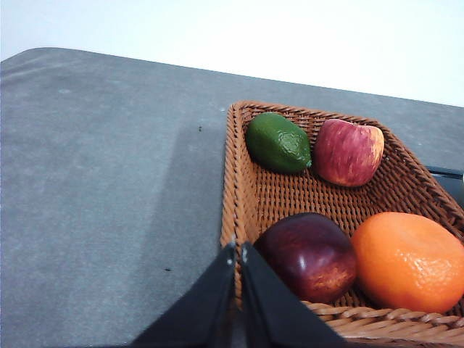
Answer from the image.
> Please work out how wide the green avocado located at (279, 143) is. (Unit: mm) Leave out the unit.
57
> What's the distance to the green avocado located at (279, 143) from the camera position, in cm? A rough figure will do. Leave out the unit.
35
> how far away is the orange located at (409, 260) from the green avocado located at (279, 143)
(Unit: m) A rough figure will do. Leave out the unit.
0.18
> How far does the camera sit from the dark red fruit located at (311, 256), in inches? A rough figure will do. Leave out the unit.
8
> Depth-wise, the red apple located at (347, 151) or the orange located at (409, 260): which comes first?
orange
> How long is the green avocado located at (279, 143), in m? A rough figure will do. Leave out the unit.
0.08
